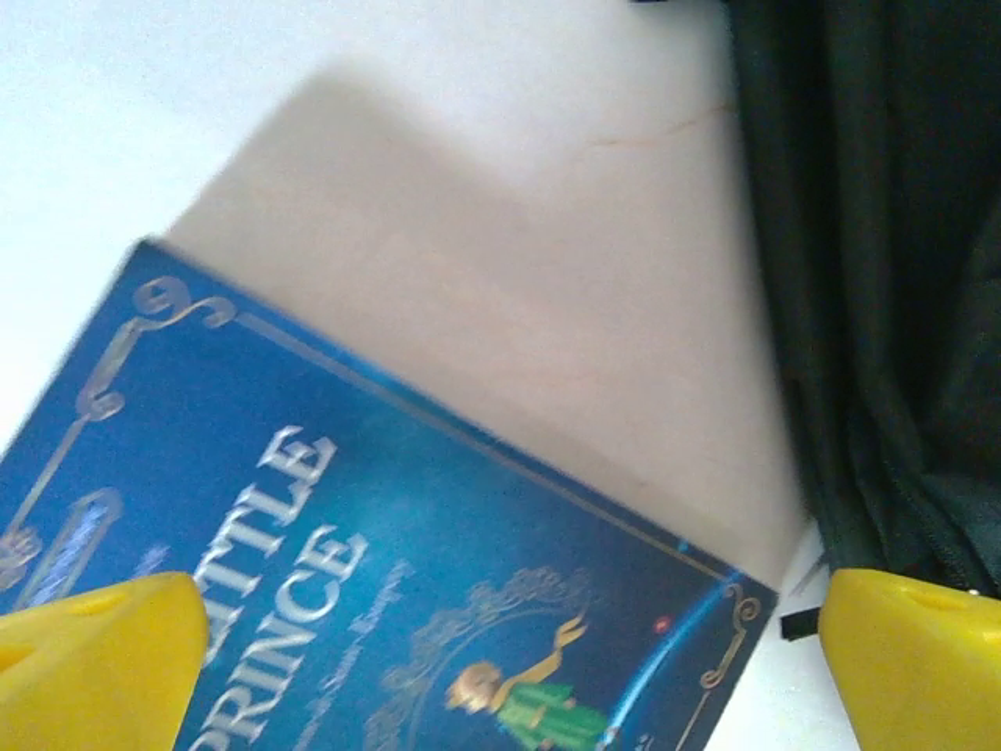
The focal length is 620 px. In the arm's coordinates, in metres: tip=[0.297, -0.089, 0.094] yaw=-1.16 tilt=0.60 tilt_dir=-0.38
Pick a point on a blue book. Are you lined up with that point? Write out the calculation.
Blue book: at (415, 587)
Going straight down, the gripper lands at: (398, 508)
Error right in the picture: about 0.004 m
Error up in the picture: about -0.020 m
Picture right, in the arm's axes = (cos(yaw), sin(yaw)) = (cos(-1.16), sin(-1.16)) = (0.399, -0.917)
Picture up, in the arm's axes = (-sin(yaw), cos(yaw)) = (0.917, 0.399)
Move = error right * picture right + error up * picture up = 0.004 * (0.399, -0.917) + (-0.020) * (0.917, 0.399) = (-0.017, -0.012) m
Target = tip + move = (0.297, -0.089) + (-0.017, -0.012) = (0.280, -0.101) m
Distance to move = sqrt((-0.017)^2 + (-0.012)^2) = 0.021 m
Lined up (within 0.02 m)? 0.021 >= 0.02, so no
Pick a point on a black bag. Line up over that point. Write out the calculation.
Black bag: at (870, 97)
Going straight down, the gripper lands at: (398, 508)
Error right in the picture: about 0.126 m
Error up in the picture: about 0.107 m
Picture right, in the arm's axes = (cos(yaw), sin(yaw)) = (cos(-1.16), sin(-1.16)) = (0.399, -0.917)
Picture up, in the arm's axes = (-sin(yaw), cos(yaw)) = (0.917, 0.399)
Move = error right * picture right + error up * picture up = 0.126 * (0.399, -0.917) + 0.107 * (0.917, 0.399) = (0.148, -0.073) m
Target = tip + move = (0.297, -0.089) + (0.148, -0.073) = (0.445, -0.162) m
Distance to move = sqrt(0.148^2 + (-0.073)^2) = 0.165 m
Lined up before the move (within 0.02 m)? 0.165 >= 0.02, so no
